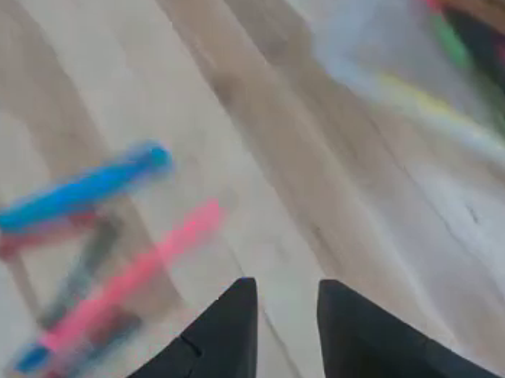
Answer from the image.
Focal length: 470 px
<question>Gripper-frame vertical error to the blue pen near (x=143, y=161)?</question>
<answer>down: 2.4 cm</answer>
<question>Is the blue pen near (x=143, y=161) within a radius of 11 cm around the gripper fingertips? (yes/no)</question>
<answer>no</answer>
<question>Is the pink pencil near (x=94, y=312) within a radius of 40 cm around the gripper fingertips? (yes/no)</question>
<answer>yes</answer>
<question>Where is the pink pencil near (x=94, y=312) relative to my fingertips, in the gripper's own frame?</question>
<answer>left: 10.9 cm, then down: 11.3 cm, then forward: 17.3 cm</answer>
